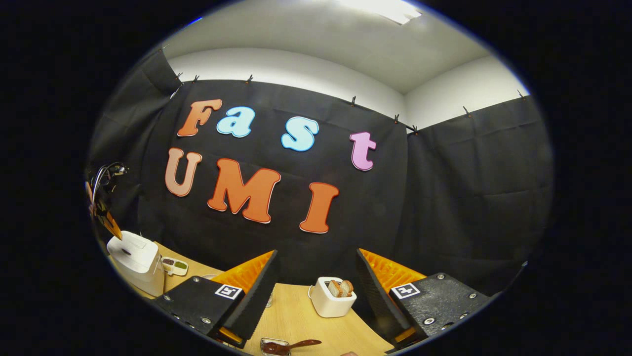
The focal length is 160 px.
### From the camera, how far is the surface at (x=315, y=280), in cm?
Somewhere near 75 cm.

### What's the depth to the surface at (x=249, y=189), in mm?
Roughly 750 mm.

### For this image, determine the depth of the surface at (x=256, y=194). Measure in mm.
I'd say 756 mm.

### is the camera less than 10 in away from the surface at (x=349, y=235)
No.

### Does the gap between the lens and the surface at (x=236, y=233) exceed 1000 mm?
No.

